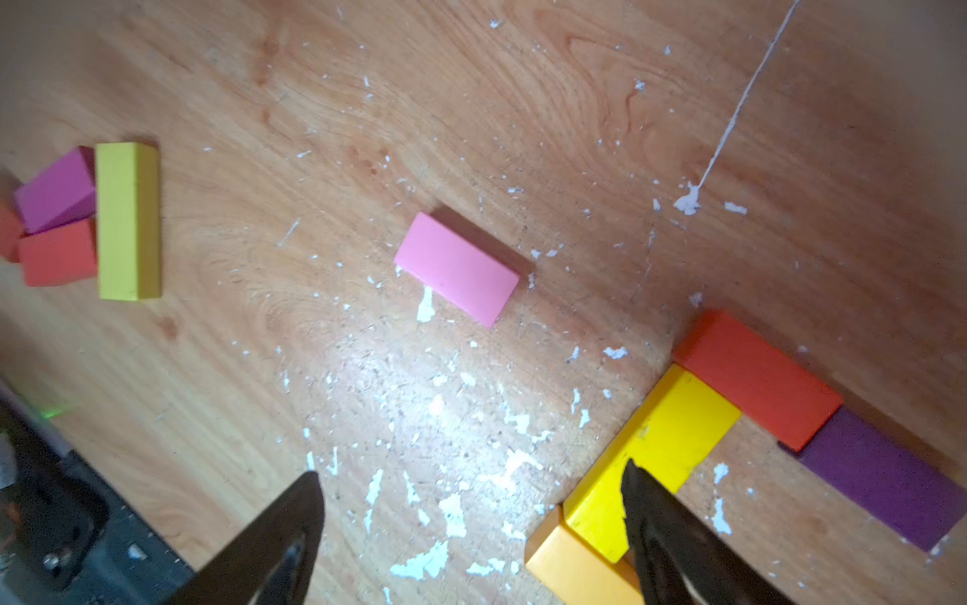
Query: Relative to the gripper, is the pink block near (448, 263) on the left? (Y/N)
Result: Y.
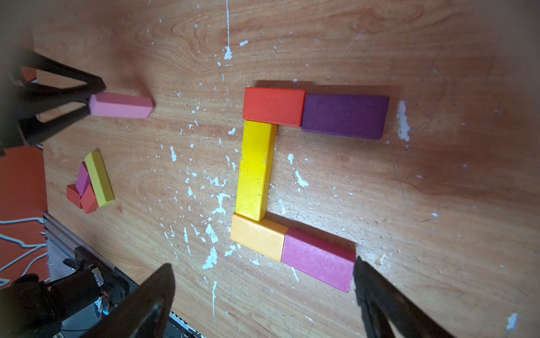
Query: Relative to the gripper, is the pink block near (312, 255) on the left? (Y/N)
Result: N.
